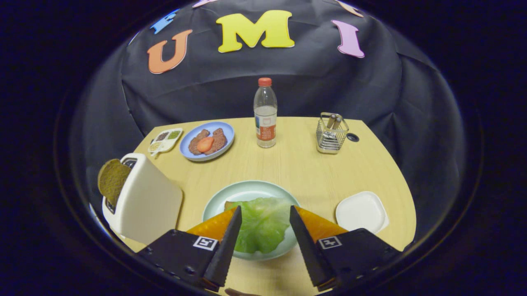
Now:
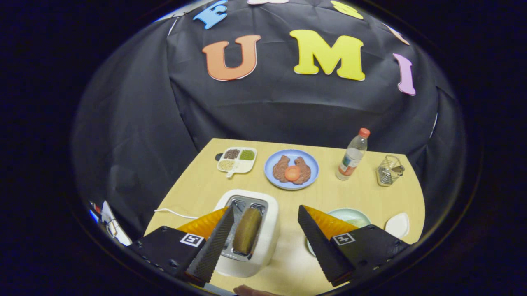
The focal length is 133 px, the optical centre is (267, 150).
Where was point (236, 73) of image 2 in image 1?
[169, 64]
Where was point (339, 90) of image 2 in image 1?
[266, 60]
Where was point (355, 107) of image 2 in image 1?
[287, 74]
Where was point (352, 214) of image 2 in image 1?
[268, 190]
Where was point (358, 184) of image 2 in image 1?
[288, 152]
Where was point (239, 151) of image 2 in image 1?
[168, 133]
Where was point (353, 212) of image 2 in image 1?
[270, 187]
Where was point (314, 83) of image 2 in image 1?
[239, 58]
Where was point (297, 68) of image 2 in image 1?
[221, 47]
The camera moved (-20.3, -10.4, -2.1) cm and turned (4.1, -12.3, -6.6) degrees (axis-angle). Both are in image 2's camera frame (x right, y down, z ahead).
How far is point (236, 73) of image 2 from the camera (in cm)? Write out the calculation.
Same point in image 1: (169, 64)
Lens distortion: too large to triangulate
Depth: about 54.3 cm
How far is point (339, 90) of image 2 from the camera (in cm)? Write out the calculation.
Same point in image 1: (266, 60)
Lens distortion: too large to triangulate
Depth: about 51.2 cm
